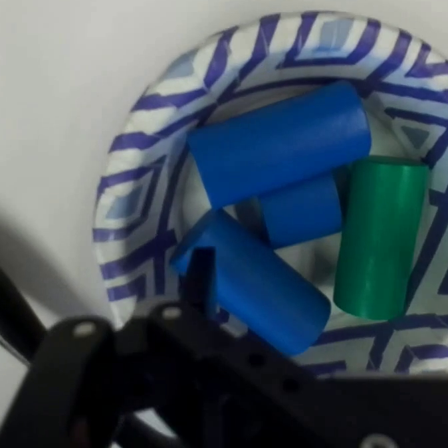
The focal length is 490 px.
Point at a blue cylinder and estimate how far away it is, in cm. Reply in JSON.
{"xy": [260, 285], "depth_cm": 17.9}
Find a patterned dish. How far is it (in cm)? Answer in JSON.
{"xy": [336, 39], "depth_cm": 15.5}
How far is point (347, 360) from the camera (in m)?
0.20
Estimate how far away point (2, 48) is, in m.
0.18
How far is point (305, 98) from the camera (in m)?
0.17
